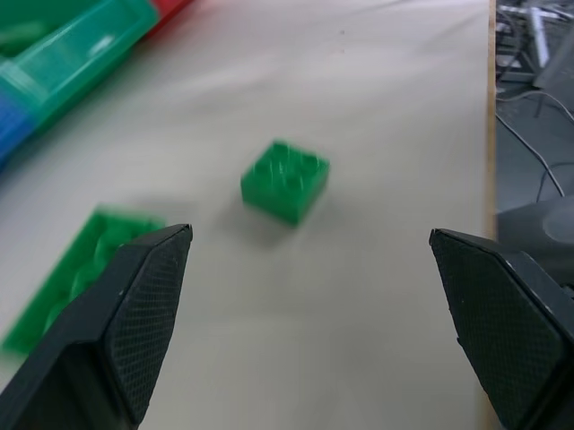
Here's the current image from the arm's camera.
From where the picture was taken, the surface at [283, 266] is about 16 cm away.
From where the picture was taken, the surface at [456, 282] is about 9 cm away.
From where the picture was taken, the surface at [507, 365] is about 7 cm away.
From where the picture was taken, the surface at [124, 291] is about 6 cm away.
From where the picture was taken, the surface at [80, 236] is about 14 cm away.
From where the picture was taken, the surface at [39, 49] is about 18 cm away.
